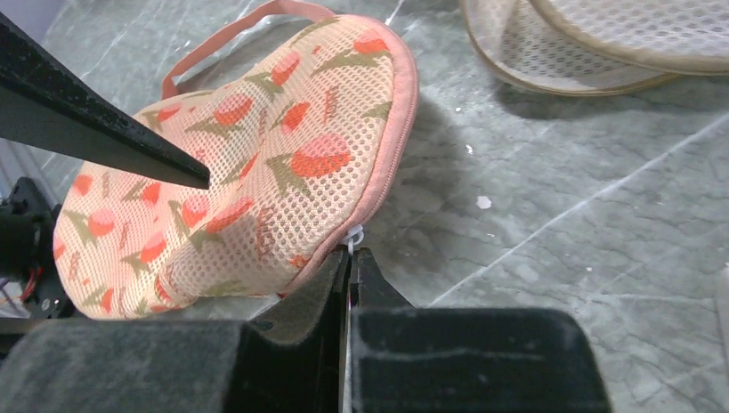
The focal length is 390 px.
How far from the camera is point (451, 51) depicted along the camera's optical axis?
22.1 cm

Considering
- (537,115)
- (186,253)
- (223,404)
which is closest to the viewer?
(223,404)

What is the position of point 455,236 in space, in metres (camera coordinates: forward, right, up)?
(0.198, 0.047, -0.015)

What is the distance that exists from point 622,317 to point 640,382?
0.082 ft

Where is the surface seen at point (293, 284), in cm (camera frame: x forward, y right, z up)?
(13.8, -2.5, -2.8)

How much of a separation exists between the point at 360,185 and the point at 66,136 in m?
0.088

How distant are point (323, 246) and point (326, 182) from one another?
0.078 feet

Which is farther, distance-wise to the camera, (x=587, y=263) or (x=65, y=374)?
(x=587, y=263)

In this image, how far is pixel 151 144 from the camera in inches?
4.40

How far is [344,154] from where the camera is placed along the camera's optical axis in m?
0.143

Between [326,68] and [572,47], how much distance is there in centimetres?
11.7

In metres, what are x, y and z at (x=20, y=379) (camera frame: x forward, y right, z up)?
(0.031, -0.027, -0.014)

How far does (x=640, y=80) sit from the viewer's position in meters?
0.166

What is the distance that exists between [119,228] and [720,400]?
0.297 meters

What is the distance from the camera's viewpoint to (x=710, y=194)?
15.1 cm

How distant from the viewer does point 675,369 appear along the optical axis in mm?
145

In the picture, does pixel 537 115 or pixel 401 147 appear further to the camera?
pixel 537 115

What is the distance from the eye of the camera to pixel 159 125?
237 mm

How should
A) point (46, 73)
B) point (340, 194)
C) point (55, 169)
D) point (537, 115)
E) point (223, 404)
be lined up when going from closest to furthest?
point (223, 404) < point (46, 73) < point (340, 194) < point (537, 115) < point (55, 169)

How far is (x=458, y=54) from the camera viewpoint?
0.218 metres

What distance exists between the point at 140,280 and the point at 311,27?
16.3 cm

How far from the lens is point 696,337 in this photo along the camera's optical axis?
0.144 metres
